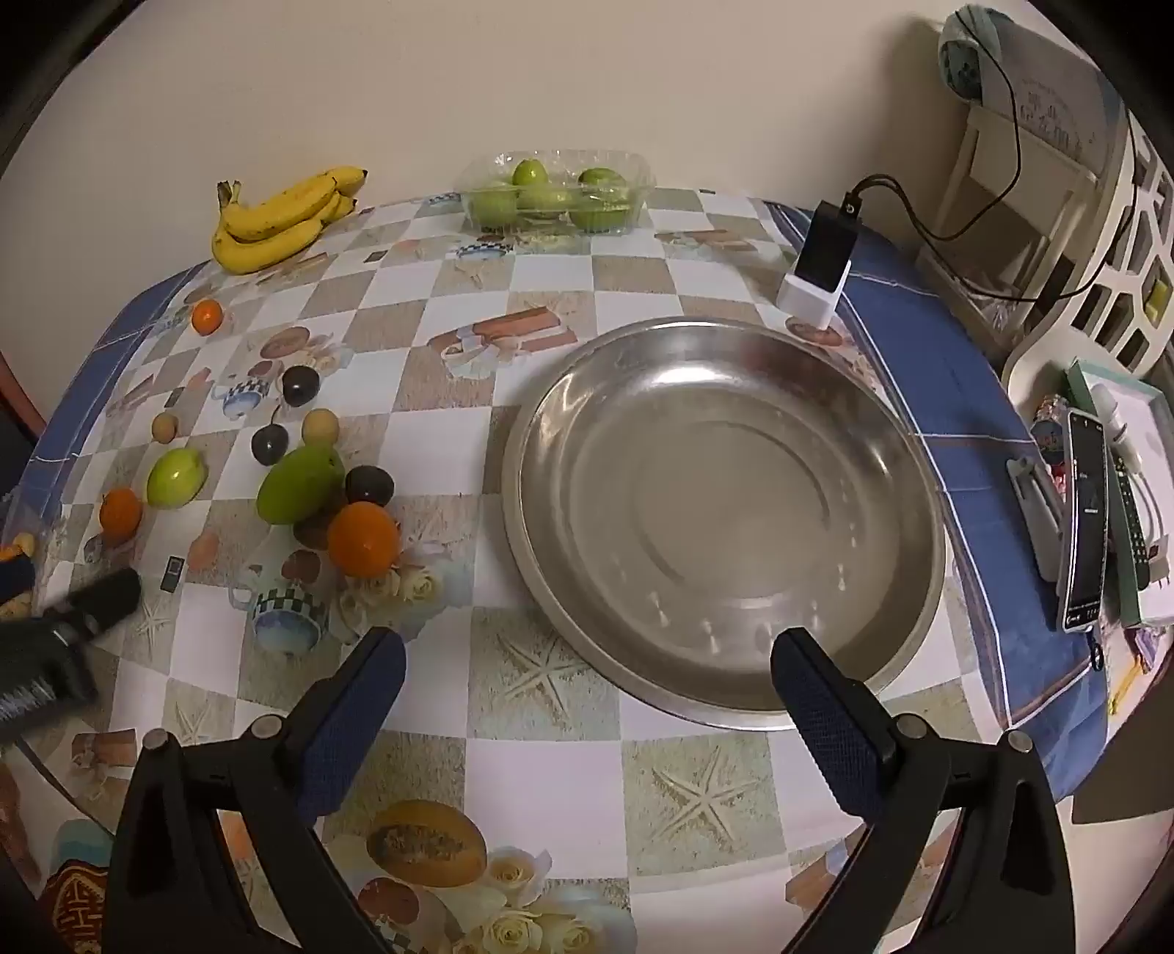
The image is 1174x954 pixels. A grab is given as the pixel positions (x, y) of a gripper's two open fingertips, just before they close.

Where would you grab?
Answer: [[333, 591], [411, 511]]

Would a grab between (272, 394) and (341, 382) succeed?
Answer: Yes

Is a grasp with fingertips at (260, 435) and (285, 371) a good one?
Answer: No

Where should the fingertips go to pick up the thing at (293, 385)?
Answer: [[276, 412], [332, 371]]

